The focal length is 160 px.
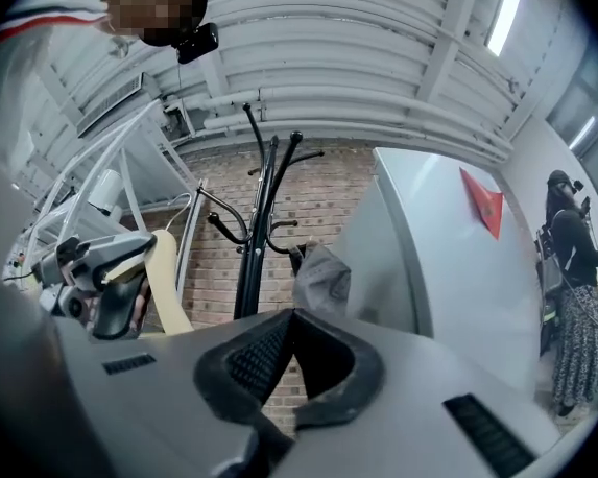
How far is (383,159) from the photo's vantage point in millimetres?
286

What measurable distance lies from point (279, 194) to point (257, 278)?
0.77 meters

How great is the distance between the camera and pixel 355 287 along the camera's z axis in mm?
477

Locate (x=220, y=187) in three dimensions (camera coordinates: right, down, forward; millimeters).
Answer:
(-574, -379, 1048)

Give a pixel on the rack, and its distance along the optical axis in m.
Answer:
(255,240), 0.338 m

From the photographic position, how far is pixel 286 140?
1.25m

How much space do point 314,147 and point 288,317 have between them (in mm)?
1367

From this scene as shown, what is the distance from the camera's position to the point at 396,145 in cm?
127.1

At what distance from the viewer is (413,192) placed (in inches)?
9.89

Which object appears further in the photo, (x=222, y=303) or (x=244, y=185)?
(x=244, y=185)

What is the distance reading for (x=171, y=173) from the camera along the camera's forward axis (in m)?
0.70

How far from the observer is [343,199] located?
1.00 m

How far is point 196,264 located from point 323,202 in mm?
865

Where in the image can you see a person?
(573,283)

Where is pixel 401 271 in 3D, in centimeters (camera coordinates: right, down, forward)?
(18.7, 6.1, 25.9)

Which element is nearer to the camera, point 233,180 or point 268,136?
point 233,180

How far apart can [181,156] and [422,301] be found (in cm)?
191.1

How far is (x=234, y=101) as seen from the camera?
0.85m
